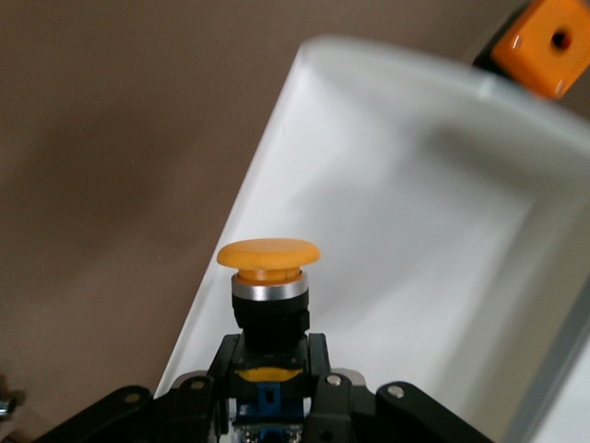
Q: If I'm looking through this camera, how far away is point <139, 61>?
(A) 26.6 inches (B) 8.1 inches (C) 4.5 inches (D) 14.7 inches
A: D
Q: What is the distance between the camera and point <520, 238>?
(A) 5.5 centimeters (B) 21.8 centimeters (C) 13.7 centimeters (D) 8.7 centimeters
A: B
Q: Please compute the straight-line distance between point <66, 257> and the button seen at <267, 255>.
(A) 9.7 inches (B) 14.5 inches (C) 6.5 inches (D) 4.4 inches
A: B
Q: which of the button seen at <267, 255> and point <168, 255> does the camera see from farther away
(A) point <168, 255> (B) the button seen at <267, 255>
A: A
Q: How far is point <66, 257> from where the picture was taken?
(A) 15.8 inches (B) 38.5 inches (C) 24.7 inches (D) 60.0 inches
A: A
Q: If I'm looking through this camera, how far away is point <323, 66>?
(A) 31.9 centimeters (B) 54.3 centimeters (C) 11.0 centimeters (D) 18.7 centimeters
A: D
